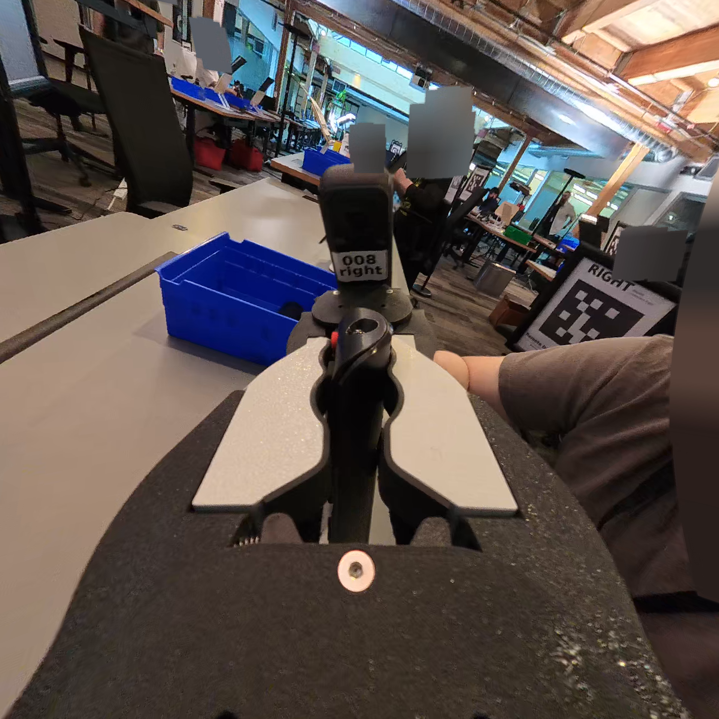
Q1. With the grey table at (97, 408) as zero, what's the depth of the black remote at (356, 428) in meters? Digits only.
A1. -0.203

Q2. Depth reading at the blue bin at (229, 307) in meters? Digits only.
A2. 0.391

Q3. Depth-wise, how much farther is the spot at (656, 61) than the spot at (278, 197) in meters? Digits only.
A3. 2.509

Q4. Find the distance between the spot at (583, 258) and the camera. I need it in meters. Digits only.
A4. 0.705

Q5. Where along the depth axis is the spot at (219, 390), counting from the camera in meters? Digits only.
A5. 0.394

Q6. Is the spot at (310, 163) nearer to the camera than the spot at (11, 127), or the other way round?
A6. spot at (11, 127)

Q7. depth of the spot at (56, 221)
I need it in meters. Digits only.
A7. 1.790

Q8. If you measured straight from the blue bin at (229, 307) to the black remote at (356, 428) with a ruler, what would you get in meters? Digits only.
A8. 0.338

